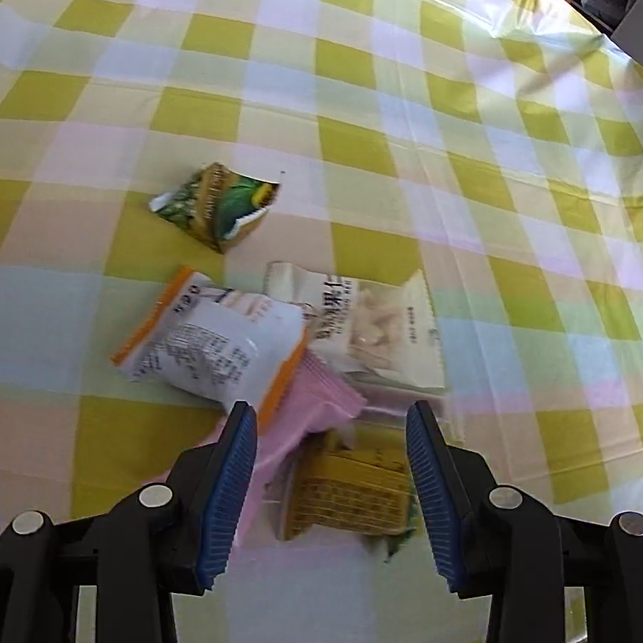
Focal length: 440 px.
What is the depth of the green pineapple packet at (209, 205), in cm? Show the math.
Physical size ≈ 3.5 cm
Endpoints: (191, 235), (231, 170)
Apparent size = sqrt((231 - 191)^2 + (235 - 170)^2) = 76 px
Depth = focal length * physical size / apparent size = 440 * 3.5 / 76 = 20.3 cm
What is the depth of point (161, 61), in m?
0.27
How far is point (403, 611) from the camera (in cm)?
14.4
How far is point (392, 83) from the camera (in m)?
0.36
